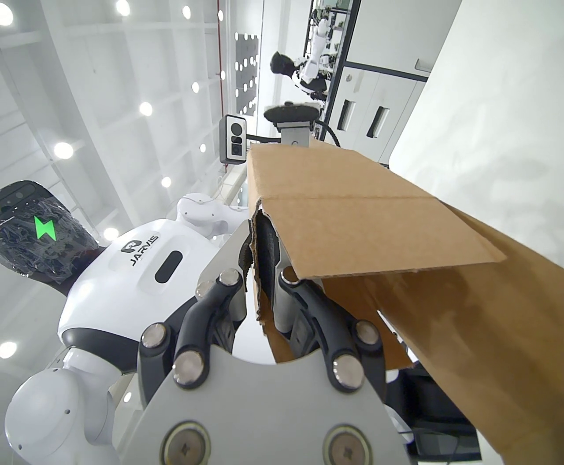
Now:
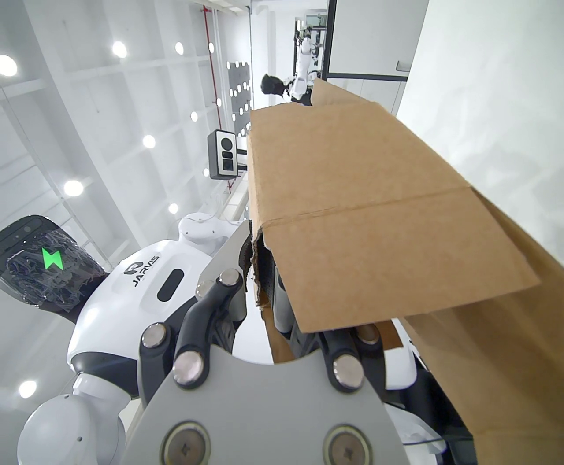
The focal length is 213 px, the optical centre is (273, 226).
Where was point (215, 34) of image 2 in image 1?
[226, 1]
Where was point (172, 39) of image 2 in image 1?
[179, 2]
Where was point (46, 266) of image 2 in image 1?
[39, 235]
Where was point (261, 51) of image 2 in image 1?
[272, 26]
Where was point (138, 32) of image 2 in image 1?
out of view
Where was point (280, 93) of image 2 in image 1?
[289, 74]
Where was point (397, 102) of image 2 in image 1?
[411, 101]
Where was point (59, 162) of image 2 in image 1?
[50, 122]
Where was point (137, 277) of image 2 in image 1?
[135, 256]
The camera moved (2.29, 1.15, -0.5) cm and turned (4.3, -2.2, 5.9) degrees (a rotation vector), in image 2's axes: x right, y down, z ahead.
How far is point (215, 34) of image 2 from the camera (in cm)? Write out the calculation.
In image 1: (226, 1)
Lens distortion: too large to triangulate
Depth by eye ≈ 628.8 cm
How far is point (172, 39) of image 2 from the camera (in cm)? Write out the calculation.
In image 1: (179, 2)
Lens distortion: too large to triangulate
Depth by eye ≈ 464.8 cm
